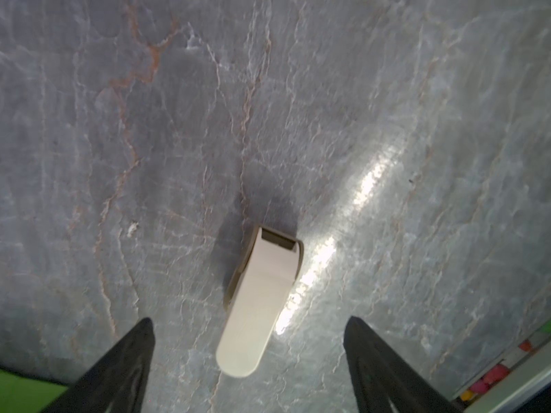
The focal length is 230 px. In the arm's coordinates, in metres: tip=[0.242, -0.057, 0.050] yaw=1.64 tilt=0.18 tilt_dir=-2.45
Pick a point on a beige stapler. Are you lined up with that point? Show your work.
Beige stapler: at (260, 297)
Going straight down, the gripper lands at: (253, 309)
Error right in the image ≈ 0.002 m
Error up in the image ≈ 0.006 m
Image right, in the arm's axes = (cos(yaw), sin(yaw)) = (cos(1.64), sin(1.64)) = (-0.069, 0.998)
Image up, in the arm's axes = (-sin(yaw), cos(yaw)) = (-0.998, -0.069)
Move = error right × image right + error up × image up = 0.002 × (-0.069, 0.998) + 0.006 × (-0.998, -0.069) = (-0.006, 0.002) m
Target = tip + move = (0.242, -0.057) + (-0.006, 0.002) = (0.236, -0.055) m
Distance to move = √((-0.006)² + 0.002²) = 0.006 m
Lined up (within 0.02 m)? 0.006 < 0.02, so yes
